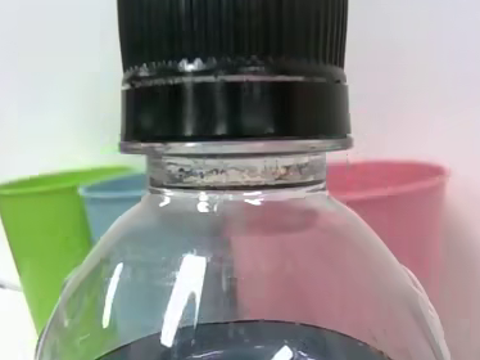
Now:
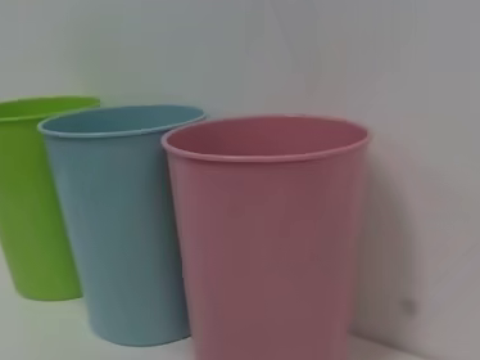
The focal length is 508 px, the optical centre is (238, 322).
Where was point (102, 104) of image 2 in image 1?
[133, 171]
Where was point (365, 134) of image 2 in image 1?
[442, 171]
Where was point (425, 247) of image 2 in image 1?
out of view
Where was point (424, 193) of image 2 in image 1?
out of view
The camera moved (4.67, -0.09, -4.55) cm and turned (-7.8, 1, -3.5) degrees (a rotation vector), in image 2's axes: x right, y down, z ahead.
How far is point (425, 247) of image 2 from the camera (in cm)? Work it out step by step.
In image 1: out of view, so can't triangulate
Depth by eye ≈ 46.0 cm
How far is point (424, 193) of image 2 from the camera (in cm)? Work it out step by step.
In image 1: out of view, so can't triangulate
Depth by eye ≈ 43.9 cm
